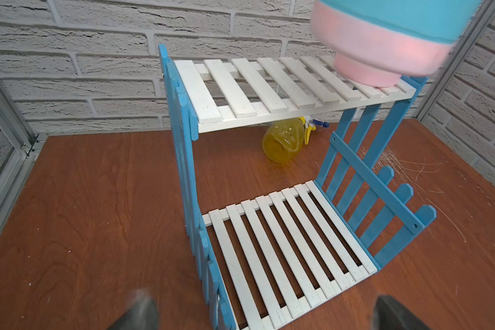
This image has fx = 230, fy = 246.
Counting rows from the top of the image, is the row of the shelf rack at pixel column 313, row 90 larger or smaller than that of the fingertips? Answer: Smaller
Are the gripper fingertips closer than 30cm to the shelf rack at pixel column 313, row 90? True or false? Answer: True
